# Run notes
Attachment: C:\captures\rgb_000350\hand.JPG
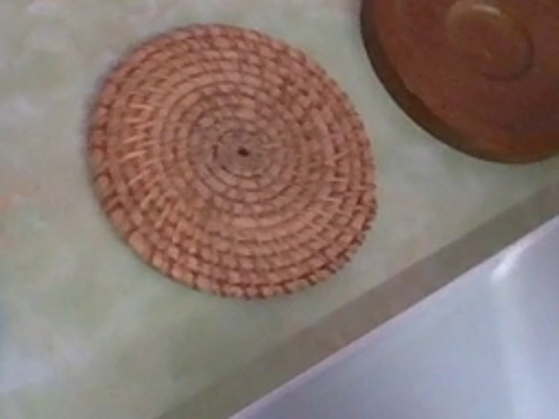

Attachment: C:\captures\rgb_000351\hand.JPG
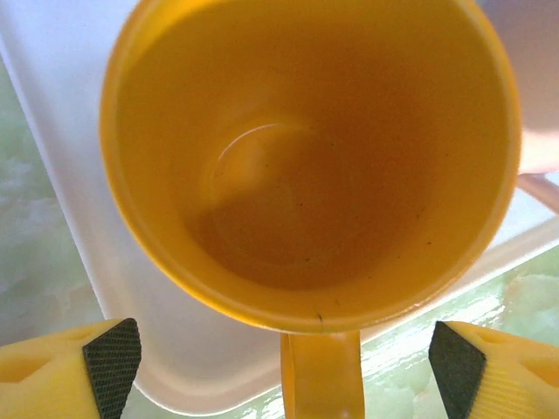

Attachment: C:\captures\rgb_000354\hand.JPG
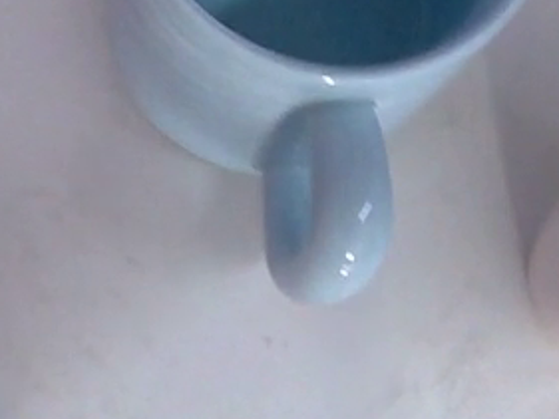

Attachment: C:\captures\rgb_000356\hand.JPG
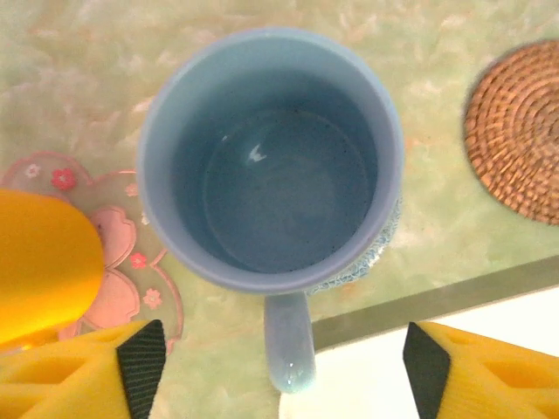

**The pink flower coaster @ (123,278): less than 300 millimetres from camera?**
yes

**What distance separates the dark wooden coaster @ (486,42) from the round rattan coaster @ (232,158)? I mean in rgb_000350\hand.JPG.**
131 millimetres

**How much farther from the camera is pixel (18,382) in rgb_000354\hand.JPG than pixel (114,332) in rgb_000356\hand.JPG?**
135 millimetres

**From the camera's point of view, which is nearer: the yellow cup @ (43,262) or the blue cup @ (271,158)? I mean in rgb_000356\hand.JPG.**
the yellow cup

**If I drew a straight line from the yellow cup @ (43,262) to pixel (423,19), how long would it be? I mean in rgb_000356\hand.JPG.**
246 millimetres

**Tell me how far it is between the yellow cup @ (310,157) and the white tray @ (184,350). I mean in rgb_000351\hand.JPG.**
101 millimetres

